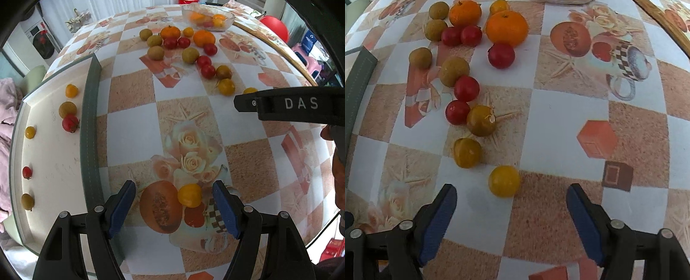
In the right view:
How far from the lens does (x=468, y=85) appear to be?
0.460ft

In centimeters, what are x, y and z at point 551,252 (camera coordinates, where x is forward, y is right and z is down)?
(11.7, 2.5, 8.0)

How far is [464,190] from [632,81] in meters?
0.172

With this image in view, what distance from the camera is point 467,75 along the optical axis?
0.149 meters

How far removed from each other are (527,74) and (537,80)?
1.0cm

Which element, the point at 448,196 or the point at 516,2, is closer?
the point at 448,196

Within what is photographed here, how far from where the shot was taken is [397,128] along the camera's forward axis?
6.16 inches

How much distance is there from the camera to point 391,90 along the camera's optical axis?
0.172m

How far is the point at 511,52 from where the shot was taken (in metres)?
0.146

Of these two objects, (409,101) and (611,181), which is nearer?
(611,181)

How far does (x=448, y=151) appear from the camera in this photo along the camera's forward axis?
145mm

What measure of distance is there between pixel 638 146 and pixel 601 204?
5.6 centimetres

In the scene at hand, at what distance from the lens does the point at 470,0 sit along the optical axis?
200mm

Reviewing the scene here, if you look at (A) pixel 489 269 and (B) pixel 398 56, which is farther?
(B) pixel 398 56

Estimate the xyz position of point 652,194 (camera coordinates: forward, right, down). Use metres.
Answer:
(0.117, 0.108, 0.043)

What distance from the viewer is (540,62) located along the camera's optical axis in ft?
0.518

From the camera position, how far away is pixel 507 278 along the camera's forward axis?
0.372 ft

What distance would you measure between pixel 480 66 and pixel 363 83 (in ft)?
0.536

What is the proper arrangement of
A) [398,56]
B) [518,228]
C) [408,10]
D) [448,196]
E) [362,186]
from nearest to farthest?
1. [448,196]
2. [518,228]
3. [362,186]
4. [398,56]
5. [408,10]

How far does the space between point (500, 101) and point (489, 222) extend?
9.4cm

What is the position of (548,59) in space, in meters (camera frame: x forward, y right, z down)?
(0.158, 0.028, -0.073)

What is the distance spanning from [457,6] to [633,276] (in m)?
0.304

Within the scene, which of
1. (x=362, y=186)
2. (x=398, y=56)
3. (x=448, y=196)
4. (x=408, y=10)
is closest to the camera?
(x=448, y=196)
